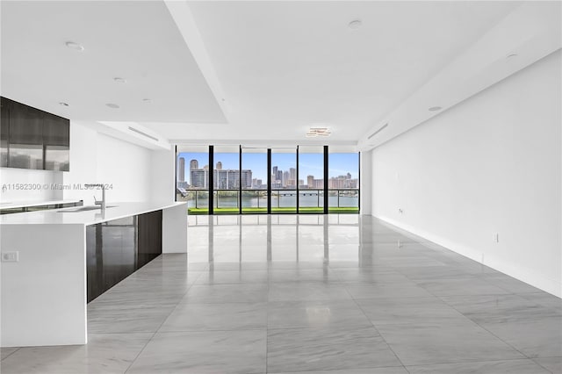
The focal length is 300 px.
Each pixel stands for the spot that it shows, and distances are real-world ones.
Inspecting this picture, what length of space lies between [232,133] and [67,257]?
750 cm

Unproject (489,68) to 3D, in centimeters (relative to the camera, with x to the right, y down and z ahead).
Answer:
(246, -140, 350)

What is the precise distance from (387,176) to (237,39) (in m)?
7.20

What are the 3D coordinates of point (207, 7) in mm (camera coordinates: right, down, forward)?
(-690, -1691, 2789)

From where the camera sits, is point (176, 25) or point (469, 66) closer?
point (176, 25)

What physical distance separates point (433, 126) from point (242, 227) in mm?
5141

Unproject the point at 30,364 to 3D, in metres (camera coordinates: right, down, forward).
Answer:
(-1.65, 1.17, 1.95)

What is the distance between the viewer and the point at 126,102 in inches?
177

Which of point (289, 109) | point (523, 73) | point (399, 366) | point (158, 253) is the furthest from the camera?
point (289, 109)

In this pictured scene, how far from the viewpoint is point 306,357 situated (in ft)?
6.59

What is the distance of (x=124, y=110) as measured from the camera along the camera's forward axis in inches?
195

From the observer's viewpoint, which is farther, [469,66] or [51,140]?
[51,140]

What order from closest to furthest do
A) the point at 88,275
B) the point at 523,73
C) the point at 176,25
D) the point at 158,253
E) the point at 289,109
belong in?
the point at 176,25
the point at 88,275
the point at 523,73
the point at 158,253
the point at 289,109

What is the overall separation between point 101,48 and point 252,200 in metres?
9.36

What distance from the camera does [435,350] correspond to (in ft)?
6.84

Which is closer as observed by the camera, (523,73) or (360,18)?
(360,18)

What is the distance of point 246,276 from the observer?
12.4ft

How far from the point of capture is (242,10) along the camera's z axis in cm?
286

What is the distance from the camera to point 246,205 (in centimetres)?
1185

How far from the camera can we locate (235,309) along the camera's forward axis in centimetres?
279

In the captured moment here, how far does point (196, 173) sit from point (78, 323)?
10738 millimetres

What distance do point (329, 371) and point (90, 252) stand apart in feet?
8.18

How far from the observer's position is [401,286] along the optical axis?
3.39 m
